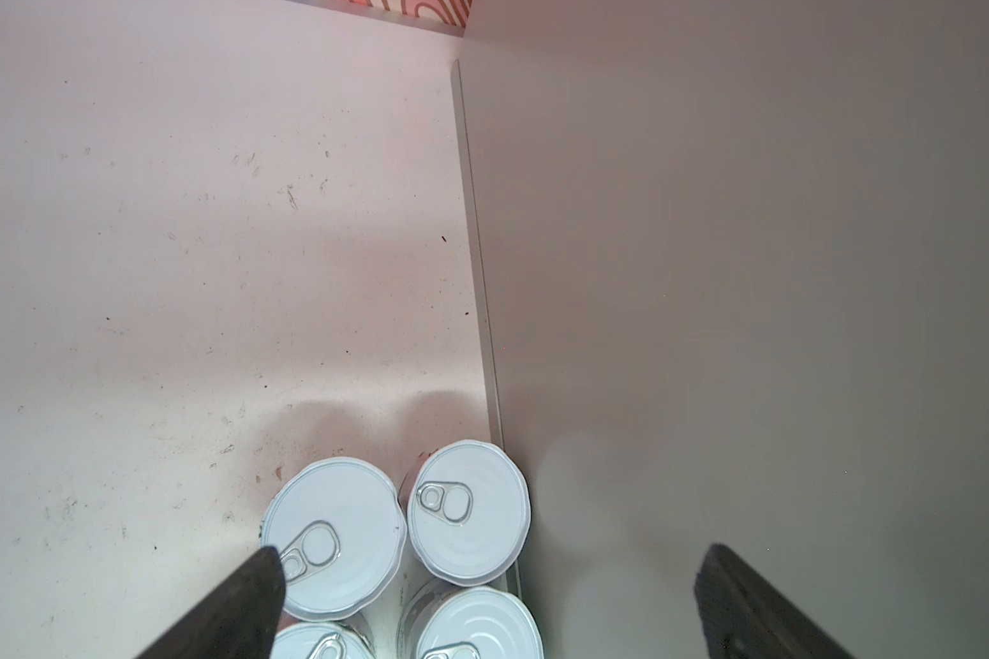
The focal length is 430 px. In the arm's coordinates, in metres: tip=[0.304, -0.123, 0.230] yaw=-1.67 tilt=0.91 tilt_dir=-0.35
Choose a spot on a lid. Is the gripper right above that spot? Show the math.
Lid: at (334, 519)
Where the gripper would land: (394, 547)
Offset right in the picture ≈ -0.033 m
Offset up in the picture ≈ 0.013 m
Picture right, in the arm's axes = (cos(yaw), sin(yaw)) = (cos(-1.67), sin(-1.67)) = (-0.099, -0.995)
Picture up, in the arm's axes = (-sin(yaw), cos(yaw)) = (0.995, -0.099)
Move = offset right × picture right + offset up × picture up = -0.033 × (-0.099, -0.995) + 0.013 × (0.995, -0.099) = (0.016, 0.032) m
Goal = tip + move = (0.304, -0.123) + (0.016, 0.032) = (0.320, -0.091) m
Length of the move = √(0.016² + 0.032²) = 0.036 m
Lined up (within 0.02 m)? 0.036 ≥ 0.02, so no
